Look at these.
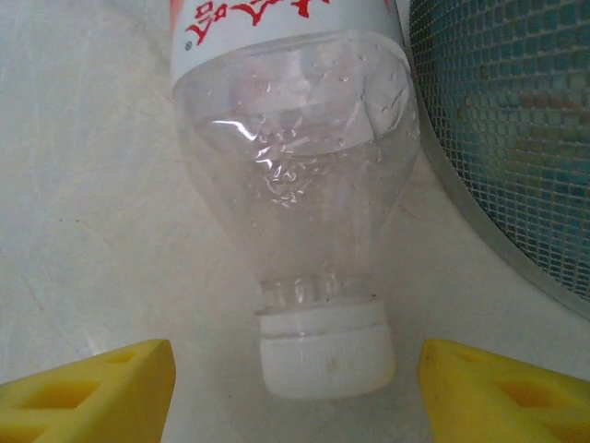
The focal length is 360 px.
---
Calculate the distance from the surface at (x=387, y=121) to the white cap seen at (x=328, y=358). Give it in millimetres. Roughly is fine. ~55 mm
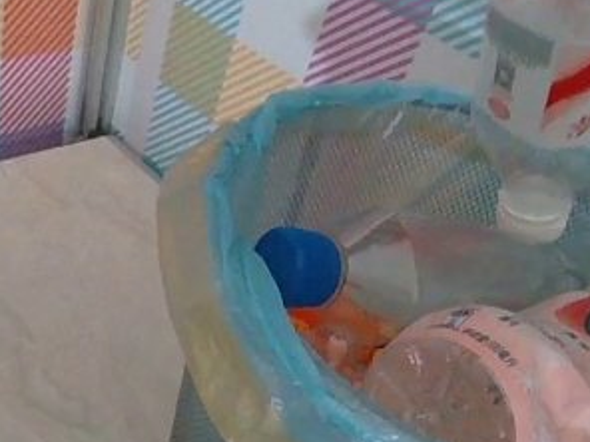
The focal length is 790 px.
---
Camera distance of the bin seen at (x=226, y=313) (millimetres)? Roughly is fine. ~247 mm
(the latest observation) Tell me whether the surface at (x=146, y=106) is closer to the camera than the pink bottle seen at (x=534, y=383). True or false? False
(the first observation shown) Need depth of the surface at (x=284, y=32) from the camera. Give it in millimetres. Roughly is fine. ~75 mm
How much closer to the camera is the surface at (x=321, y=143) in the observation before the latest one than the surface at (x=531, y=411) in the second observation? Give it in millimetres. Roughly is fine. 157 mm
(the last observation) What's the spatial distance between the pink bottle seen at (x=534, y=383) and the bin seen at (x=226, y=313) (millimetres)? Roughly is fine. ~94 mm
